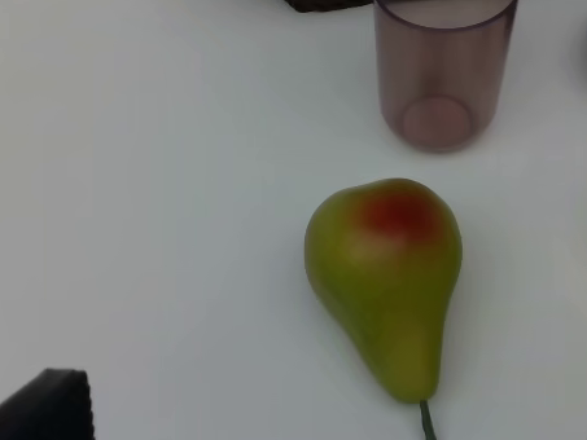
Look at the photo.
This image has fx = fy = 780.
Where along the depth axis is the surface at x=433, y=155, counting from the camera in cm? Digits only.
Answer:
43.2
Report the depth value at the pear at x=388, y=281. Measure in cm. Digits only.
Answer:
33.2
Find the distance between the surface at x=257, y=199 and the pear at x=388, y=281. Measure in cm. Digits only.
Answer:
11.6
